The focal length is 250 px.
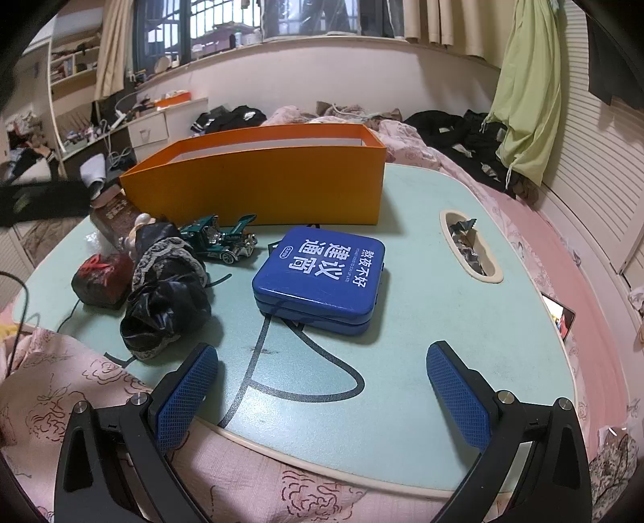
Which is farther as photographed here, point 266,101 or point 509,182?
point 266,101

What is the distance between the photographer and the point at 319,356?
0.394 feet

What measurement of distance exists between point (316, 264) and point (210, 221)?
0.299ft

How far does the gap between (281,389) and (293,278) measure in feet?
0.19

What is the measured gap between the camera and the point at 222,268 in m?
0.17

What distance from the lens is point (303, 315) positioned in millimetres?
127

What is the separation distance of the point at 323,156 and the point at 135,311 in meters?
0.16

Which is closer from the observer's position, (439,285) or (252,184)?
(439,285)

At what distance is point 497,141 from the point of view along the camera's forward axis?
0.79 meters

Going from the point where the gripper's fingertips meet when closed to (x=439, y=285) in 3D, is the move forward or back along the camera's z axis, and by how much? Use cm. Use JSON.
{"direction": "forward", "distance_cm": 2.5}

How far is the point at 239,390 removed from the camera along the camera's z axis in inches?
4.15

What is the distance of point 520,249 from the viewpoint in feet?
1.30

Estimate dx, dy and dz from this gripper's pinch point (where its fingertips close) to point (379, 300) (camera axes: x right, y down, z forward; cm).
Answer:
(3.3, -2.1, 1.7)

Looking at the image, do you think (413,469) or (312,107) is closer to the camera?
(413,469)

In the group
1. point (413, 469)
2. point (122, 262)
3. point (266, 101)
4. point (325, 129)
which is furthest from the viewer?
point (266, 101)

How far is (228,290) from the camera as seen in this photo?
15.4 cm

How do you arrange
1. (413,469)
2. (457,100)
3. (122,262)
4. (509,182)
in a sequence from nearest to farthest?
(413,469) → (122,262) → (509,182) → (457,100)

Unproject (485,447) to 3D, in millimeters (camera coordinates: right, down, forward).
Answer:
(46, 49, 46)

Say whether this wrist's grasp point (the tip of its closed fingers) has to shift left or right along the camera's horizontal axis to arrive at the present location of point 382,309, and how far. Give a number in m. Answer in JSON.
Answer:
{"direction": "right", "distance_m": 0.034}

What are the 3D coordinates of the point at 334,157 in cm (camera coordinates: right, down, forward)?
(0.9, -8.6, 16.8)

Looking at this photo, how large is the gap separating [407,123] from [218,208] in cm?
121.1

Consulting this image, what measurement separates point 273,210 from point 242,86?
4.899 feet

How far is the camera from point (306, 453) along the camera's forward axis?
84 mm

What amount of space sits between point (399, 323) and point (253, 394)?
0.282ft

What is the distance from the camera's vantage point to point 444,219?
217 mm

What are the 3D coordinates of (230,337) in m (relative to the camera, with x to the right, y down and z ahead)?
(-0.050, 0.035, 0.128)

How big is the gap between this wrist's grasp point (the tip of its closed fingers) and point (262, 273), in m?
0.05
